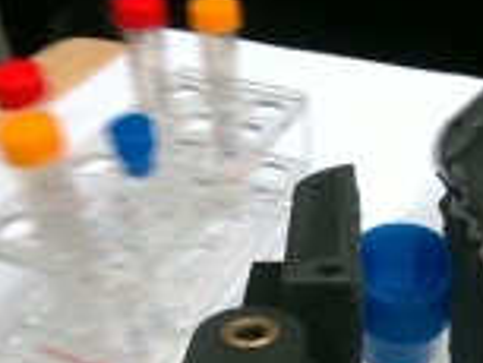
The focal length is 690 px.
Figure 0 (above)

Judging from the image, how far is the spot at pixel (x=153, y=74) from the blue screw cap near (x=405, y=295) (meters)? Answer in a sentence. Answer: A string stretched from the spot at pixel (x=153, y=74) to the blue screw cap near (x=405, y=295) would measure 0.261 m.
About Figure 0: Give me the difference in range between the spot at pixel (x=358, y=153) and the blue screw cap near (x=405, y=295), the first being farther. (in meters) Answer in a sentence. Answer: With the blue screw cap near (x=405, y=295) set to zero depth, the spot at pixel (x=358, y=153) sits at 0.341 m.
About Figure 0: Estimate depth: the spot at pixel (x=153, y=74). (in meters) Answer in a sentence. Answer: From the look of it, the spot at pixel (x=153, y=74) is 0.333 m from the camera.
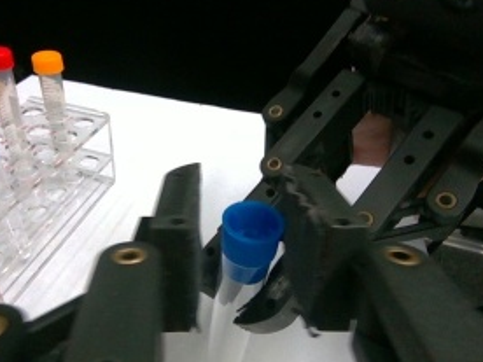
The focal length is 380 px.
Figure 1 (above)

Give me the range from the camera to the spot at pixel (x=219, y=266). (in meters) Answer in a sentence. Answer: Seen from the camera, the spot at pixel (x=219, y=266) lies at a depth of 0.118 m.
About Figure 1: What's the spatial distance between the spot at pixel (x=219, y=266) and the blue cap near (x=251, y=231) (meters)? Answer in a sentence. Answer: The vector from the spot at pixel (x=219, y=266) to the blue cap near (x=251, y=231) has a length of 0.019 m.
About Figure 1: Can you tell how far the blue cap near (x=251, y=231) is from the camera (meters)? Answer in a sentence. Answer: The blue cap near (x=251, y=231) lies at roughly 0.108 m from the camera.
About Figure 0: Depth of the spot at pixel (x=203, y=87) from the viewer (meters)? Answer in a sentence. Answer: Along the camera's viewing axis, the spot at pixel (x=203, y=87) is 0.363 m out.
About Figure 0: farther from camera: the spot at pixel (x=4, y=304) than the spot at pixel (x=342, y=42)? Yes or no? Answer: no
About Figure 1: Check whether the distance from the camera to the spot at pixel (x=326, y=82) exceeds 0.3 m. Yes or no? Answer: no
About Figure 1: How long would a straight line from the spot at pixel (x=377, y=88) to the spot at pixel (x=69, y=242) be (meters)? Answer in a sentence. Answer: The actual distance between the spot at pixel (x=377, y=88) and the spot at pixel (x=69, y=242) is close to 0.246 m.
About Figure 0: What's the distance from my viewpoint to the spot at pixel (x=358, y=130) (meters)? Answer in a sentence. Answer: From where the picture was taken, the spot at pixel (x=358, y=130) is about 0.452 m away.
